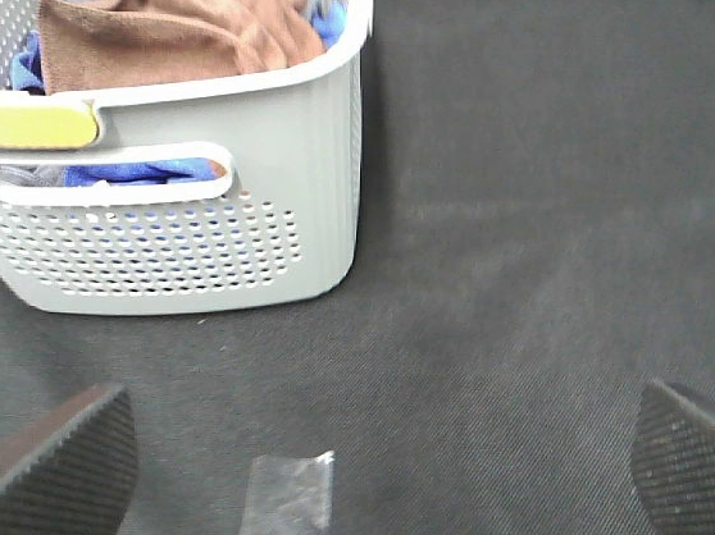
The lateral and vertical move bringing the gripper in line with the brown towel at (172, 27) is 136 mm to the left and 68 mm up.
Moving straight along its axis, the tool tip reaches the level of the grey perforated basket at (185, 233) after 235 mm.
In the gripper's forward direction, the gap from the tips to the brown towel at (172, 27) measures 349 mm.
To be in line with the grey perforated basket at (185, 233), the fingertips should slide 108 mm to the left.
